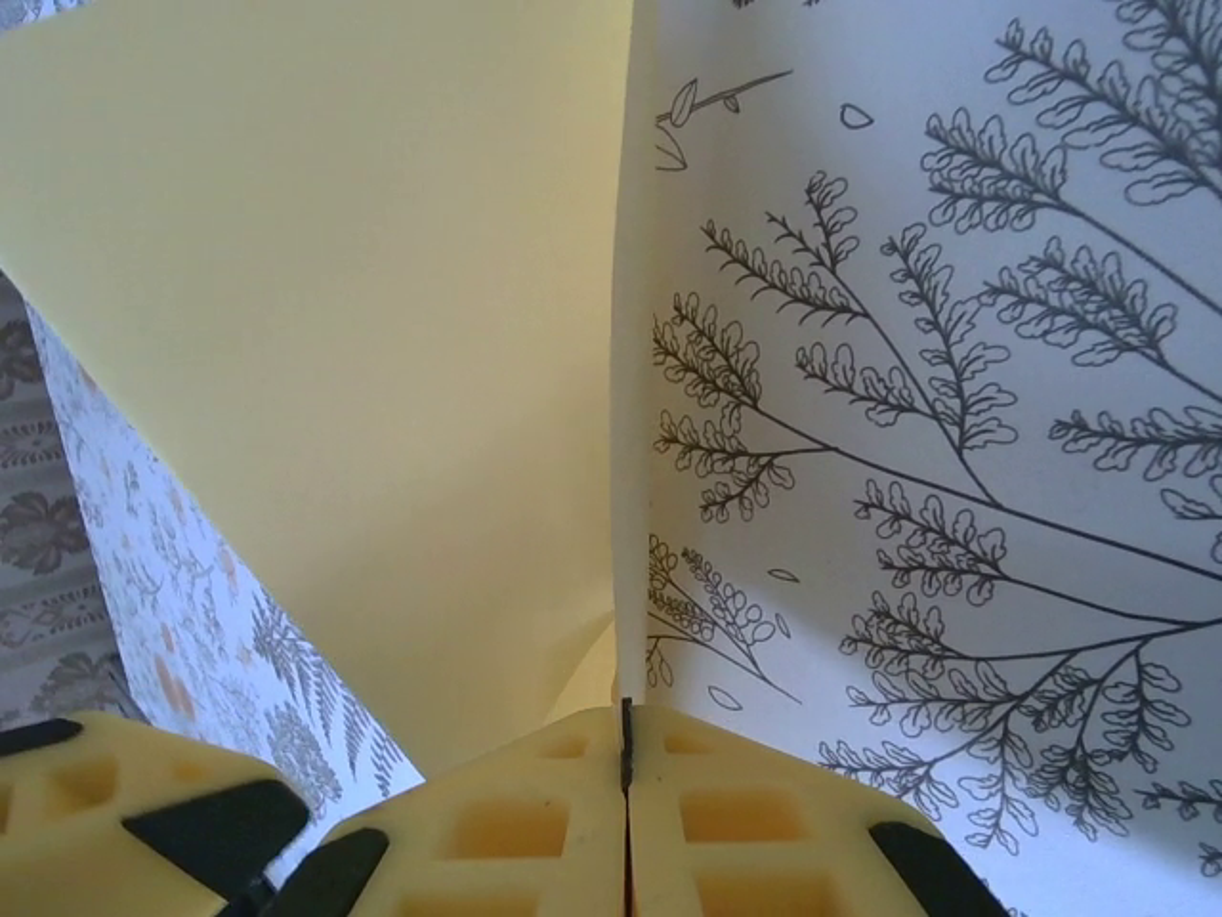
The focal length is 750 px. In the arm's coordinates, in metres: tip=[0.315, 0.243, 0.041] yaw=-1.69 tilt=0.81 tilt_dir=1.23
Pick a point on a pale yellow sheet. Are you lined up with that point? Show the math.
Pale yellow sheet: pixel (312, 228)
Going straight down, the gripper lands at: (763, 651)
Gap right in the picture ≈ -0.052 m
Gap up in the picture ≈ 0.063 m
Picture right, in the arm's axes = (cos(yaw), sin(yaw)) = (cos(-1.69), sin(-1.69)) = (-0.119, -0.993)
Picture up, in the arm's axes = (-sin(yaw), cos(yaw)) = (0.993, -0.119)
Move = gap right × picture right + gap up × picture up = -0.052 × (-0.119, -0.993) + 0.063 × (0.993, -0.119) = (0.069, 0.044) m
Target = tip + move = (0.315, 0.243) + (0.069, 0.044) = (0.384, 0.287) m
Distance to move = √(0.069² + 0.044²) = 0.082 m
Lined up (within 0.02 m)? 0.082 ≥ 0.02, so no
